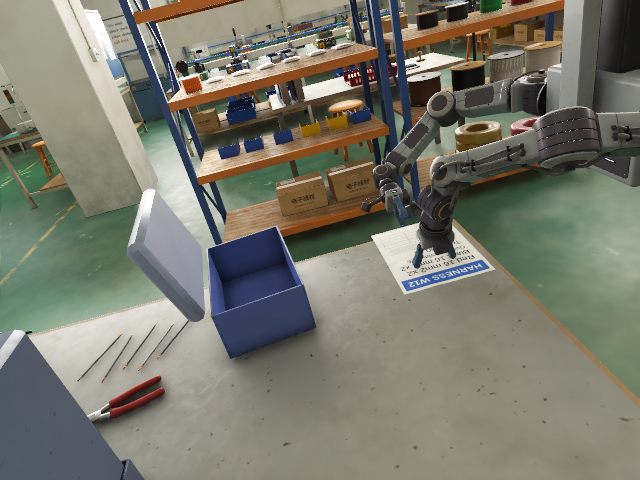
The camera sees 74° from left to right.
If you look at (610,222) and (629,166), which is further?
(610,222)

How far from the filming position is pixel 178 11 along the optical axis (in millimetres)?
2072

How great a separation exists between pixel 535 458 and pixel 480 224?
2.087 metres

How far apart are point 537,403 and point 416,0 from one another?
972.4 cm

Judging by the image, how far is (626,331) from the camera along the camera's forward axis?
163.4cm

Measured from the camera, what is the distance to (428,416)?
66.5cm

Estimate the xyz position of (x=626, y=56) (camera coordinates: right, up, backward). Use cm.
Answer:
(59.4, 35.6, -82.5)

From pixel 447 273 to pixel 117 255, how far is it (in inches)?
117.01

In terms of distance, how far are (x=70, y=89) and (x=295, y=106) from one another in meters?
2.146

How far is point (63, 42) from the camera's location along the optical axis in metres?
3.514

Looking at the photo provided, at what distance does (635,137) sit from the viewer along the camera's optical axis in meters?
0.654

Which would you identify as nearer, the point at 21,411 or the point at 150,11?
the point at 21,411

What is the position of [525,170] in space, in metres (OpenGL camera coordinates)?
(1.335, 0.452, -2.764)

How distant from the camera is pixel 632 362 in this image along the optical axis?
151.4 cm

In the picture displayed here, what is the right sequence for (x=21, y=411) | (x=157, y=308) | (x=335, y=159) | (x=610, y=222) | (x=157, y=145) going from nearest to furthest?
(x=21, y=411) < (x=157, y=308) < (x=610, y=222) < (x=335, y=159) < (x=157, y=145)

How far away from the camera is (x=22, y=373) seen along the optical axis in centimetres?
46.2

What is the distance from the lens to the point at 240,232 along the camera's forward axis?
9.189 feet

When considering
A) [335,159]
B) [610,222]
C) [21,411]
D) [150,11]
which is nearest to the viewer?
[21,411]

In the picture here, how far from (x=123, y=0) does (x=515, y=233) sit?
232.1cm

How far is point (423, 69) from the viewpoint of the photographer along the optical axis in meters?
2.994

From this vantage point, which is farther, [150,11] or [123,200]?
[123,200]

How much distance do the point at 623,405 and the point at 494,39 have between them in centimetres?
739.0

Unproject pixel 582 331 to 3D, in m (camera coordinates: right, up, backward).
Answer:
(1.036, -0.361, -1.680)
